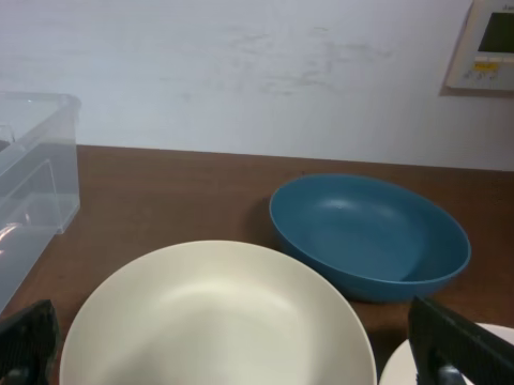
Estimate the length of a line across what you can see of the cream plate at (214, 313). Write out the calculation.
Actual span ≈ 20.1 cm
Edges: (78, 312), (353, 312)
Apparent span = 353 − 78 = 275 px
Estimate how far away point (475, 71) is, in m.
0.531
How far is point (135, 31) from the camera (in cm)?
53.3
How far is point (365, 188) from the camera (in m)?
0.452
